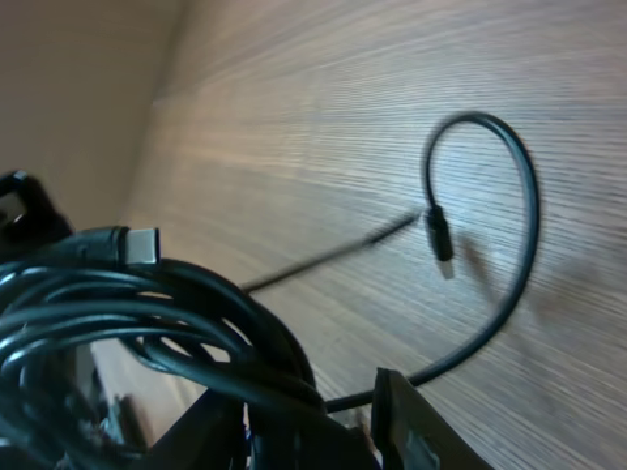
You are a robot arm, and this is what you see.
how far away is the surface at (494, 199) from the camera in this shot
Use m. about 0.216 metres
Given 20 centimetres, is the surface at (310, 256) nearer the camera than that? nope
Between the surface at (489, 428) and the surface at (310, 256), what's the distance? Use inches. about 7.0 inches
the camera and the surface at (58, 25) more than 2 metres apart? nope
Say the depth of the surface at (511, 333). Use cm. about 19.4 centimetres
